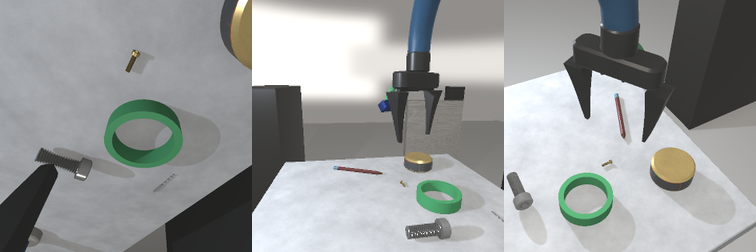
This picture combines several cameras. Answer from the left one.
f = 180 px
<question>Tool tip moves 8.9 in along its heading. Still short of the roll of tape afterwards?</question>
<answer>No</answer>
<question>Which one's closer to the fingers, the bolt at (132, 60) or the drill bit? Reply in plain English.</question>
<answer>Measured against the bolt at (132, 60) and the drill bit, the gripper tips sit closer to the bolt.</answer>
